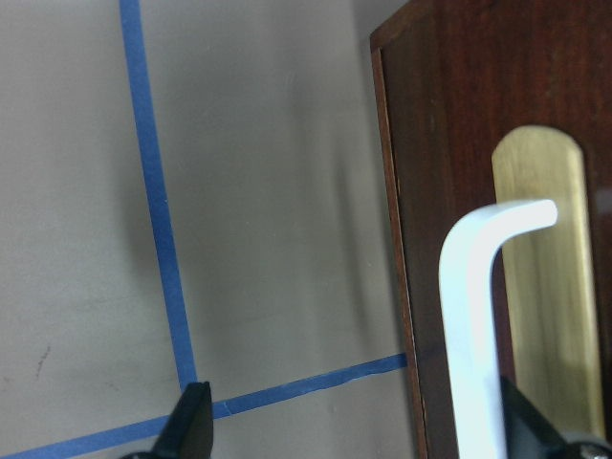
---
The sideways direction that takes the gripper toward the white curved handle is right.
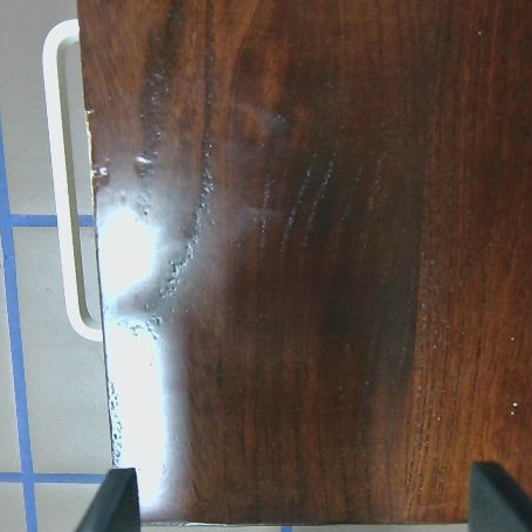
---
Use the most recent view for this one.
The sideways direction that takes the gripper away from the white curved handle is right.
